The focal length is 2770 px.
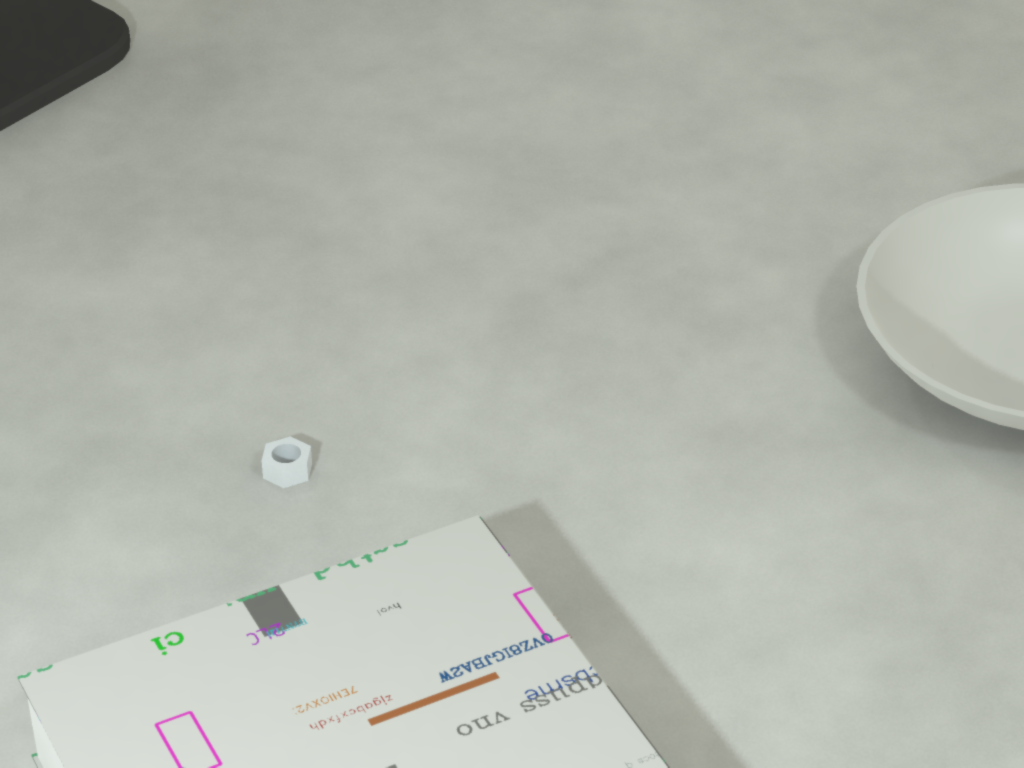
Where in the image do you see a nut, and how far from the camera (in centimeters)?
[286,454], 98.0 centimeters

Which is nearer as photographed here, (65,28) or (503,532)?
(503,532)

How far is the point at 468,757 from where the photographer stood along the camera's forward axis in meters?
0.822

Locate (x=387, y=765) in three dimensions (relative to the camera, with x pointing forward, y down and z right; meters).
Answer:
(0.820, 0.113, -0.037)

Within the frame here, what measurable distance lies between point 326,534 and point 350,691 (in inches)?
4.61

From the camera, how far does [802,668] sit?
2.950 feet

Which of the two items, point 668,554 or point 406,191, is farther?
point 406,191

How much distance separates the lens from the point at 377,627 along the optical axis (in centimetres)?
86.6

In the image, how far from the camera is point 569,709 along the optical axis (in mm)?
837

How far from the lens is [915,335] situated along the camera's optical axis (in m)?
1.018

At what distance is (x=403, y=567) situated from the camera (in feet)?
2.909

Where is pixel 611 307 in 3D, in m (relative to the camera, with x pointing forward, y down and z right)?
(1.049, -0.029, 0.038)

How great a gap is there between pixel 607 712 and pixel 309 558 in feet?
0.494

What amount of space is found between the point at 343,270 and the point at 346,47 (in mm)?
160

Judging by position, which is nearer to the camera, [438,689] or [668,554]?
[438,689]

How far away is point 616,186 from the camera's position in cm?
111.0

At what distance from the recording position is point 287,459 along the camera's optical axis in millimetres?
981

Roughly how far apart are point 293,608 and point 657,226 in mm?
283
